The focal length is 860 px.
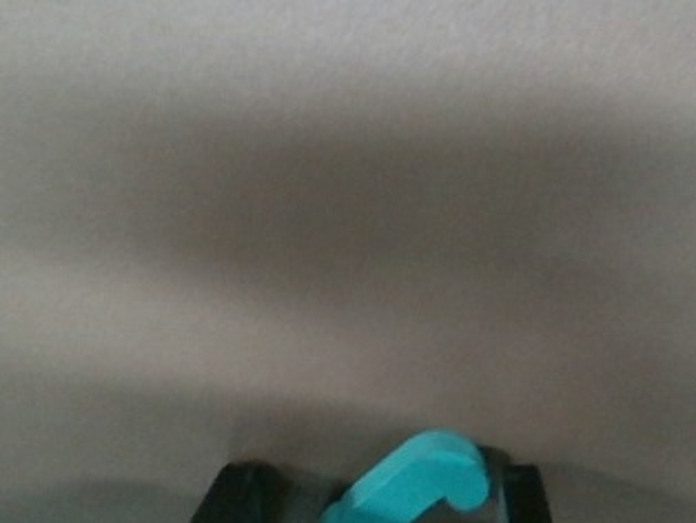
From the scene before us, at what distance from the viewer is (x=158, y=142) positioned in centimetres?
14.2

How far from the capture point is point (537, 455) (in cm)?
15.7

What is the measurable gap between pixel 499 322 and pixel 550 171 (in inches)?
1.10

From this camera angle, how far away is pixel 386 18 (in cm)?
13.4

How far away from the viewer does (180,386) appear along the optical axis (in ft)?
0.510

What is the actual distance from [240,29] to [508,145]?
4.7cm

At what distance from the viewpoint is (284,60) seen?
0.450 ft

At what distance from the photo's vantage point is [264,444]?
158mm

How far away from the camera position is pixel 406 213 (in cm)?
14.4

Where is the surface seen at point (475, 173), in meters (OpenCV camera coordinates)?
(0.021, -0.015, 0.141)

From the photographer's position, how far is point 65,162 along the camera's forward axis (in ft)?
0.473

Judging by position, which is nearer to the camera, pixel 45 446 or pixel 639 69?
pixel 639 69

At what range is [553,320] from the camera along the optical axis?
0.487ft

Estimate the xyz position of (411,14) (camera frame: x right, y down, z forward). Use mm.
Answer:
(10, -39, 134)

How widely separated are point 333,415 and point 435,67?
6.4cm

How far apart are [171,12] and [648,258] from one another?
0.089 m

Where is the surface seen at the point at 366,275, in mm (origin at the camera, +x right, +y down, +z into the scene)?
(4, 2, 148)

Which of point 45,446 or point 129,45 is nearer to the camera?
point 129,45

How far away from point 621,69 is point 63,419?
113mm

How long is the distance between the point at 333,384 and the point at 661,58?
7.9 centimetres
